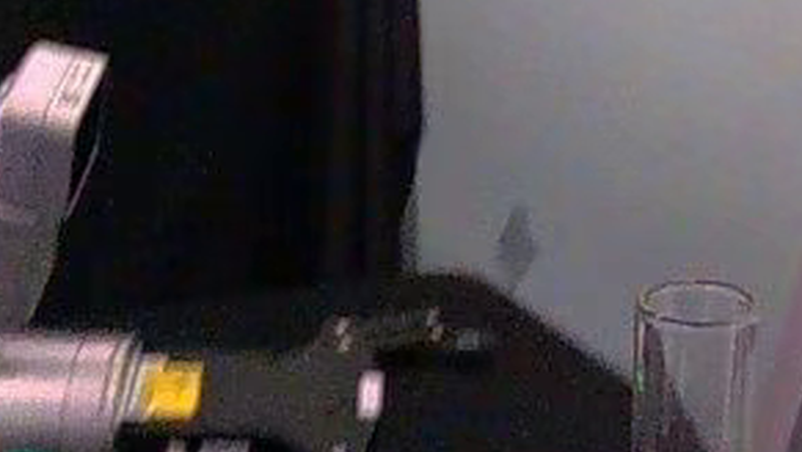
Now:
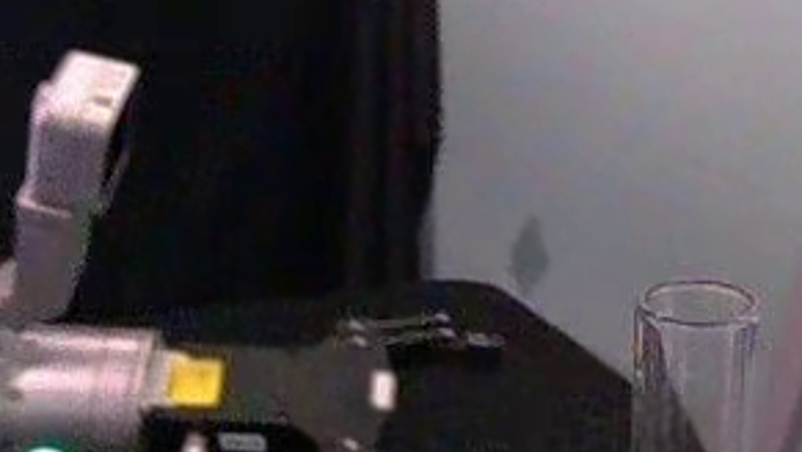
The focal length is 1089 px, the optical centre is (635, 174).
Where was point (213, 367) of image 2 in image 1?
[192, 375]
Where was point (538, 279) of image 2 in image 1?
[526, 272]
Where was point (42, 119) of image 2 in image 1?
[4, 117]
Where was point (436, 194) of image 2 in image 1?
[418, 187]
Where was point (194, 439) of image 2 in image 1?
[174, 451]
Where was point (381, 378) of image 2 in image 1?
[368, 384]
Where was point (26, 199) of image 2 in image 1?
out of view
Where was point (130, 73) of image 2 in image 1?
[97, 67]
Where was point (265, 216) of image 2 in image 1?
[243, 211]
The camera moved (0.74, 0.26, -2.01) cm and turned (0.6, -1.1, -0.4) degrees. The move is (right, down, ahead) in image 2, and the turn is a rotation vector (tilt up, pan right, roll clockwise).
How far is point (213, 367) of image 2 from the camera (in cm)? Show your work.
In image 1: (192, 375)
Lens distortion: small
Corrected for the turn = (192, 375) rotated by (-0.6, 1.1, 0.4) degrees = (214, 382)
Shift in y = 382 - 367 = 15 px
Pixels from centre = 382 - 174 = 208 px
Depth = (focal length * move down - pixels from centre * move ahead) / shift = (1089 * 0.26 - 208 * (-2.01)) / 15 = (283.14 - (-418.08)) / 15 = 701.22 / 15 = 46.7 cm
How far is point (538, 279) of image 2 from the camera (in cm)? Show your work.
In image 1: (526, 272)
Lens distortion: small
Corrected for the turn = (526, 272) rotated by (-0.6, 1.1, 0.4) degrees = (546, 283)
Shift in x = 546 - 538 = 8 px, too small to triangulate
Depth: about 93.5 cm
